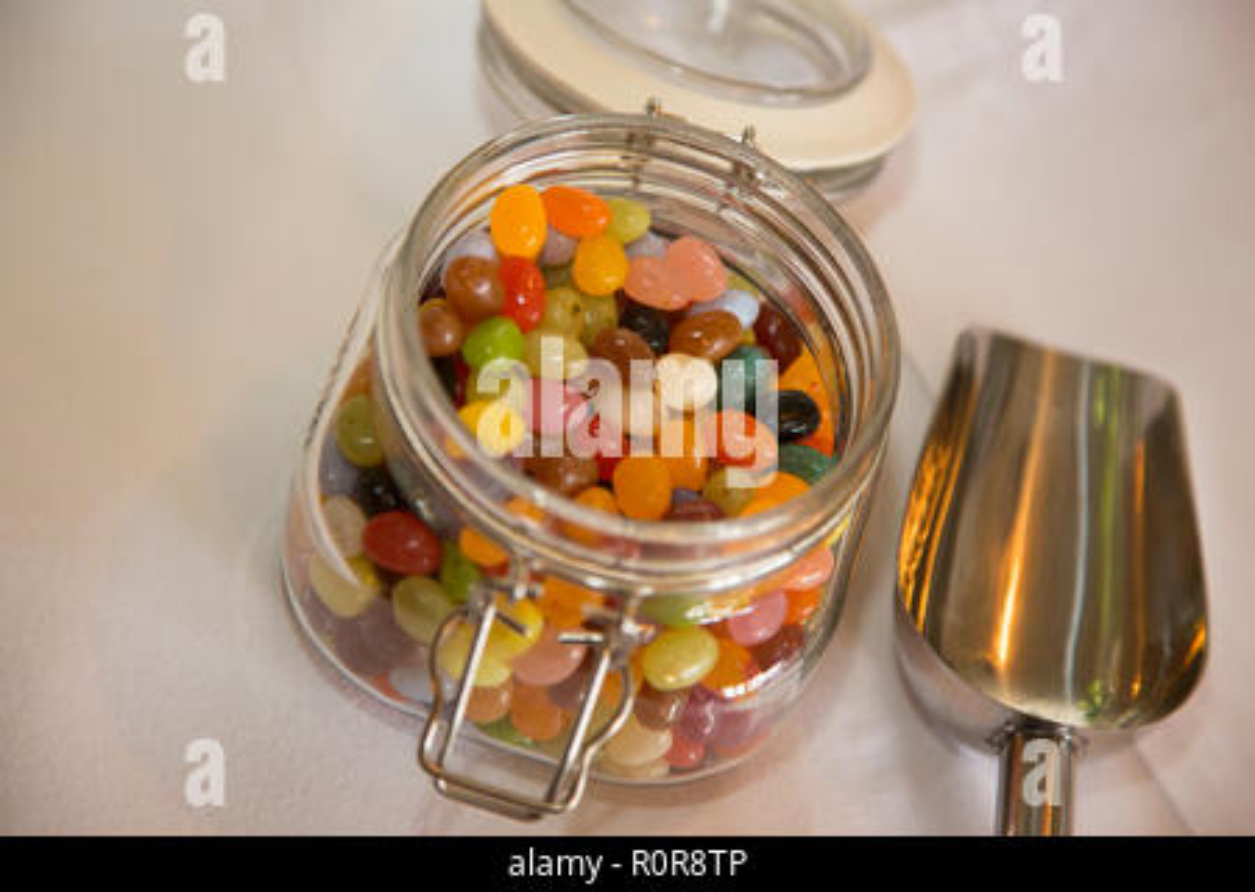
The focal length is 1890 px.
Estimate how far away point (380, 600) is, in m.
0.37
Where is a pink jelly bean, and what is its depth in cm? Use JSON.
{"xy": [548, 662], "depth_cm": 35.9}
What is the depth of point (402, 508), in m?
0.36
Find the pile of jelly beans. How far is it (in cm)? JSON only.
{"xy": [693, 374], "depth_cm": 38.3}
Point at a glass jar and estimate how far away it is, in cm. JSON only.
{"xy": [614, 547], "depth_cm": 34.0}
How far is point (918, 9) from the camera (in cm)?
54.2
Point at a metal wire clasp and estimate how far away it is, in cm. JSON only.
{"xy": [455, 709], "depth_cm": 34.5}
